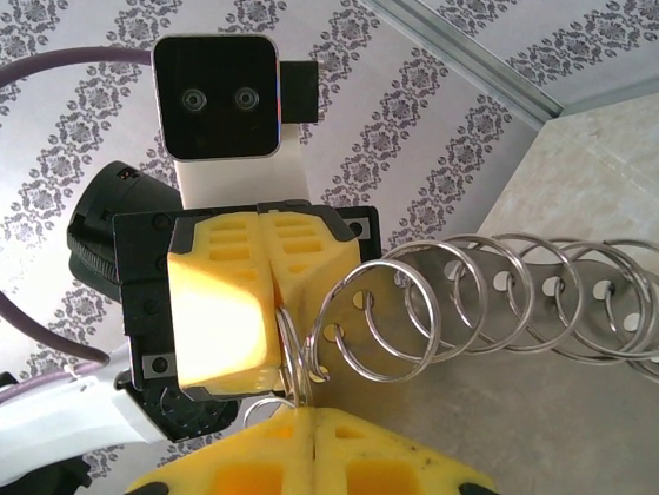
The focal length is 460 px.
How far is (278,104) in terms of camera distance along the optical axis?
0.554 ft

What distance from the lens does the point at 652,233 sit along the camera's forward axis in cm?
42.4

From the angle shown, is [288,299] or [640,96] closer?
[288,299]

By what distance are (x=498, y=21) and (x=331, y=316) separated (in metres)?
0.674

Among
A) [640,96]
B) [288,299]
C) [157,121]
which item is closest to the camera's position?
[288,299]

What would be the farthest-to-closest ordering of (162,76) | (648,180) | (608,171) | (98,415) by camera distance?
1. (608,171)
2. (648,180)
3. (98,415)
4. (162,76)

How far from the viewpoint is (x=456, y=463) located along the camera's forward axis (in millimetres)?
69

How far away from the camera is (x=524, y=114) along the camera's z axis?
0.779 meters

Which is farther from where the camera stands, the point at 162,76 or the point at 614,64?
the point at 614,64

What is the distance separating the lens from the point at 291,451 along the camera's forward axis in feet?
0.235

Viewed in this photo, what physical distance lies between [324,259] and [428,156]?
2.299 ft

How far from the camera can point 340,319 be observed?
114 millimetres

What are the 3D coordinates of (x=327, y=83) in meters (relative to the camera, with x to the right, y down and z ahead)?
(-0.003, -0.261, 0.740)

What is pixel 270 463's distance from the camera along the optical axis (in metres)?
0.070

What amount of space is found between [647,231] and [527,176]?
0.281 m

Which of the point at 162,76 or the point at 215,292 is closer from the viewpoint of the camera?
the point at 215,292

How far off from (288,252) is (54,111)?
0.727 metres

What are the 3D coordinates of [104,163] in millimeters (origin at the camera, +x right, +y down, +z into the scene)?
(-351, -131, 708)

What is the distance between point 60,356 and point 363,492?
0.809 meters

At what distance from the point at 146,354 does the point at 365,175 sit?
0.629 meters

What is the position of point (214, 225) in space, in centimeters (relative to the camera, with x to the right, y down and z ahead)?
(-3.6, -0.7, 14.4)

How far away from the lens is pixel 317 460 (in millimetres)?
69

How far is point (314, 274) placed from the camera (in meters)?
0.106
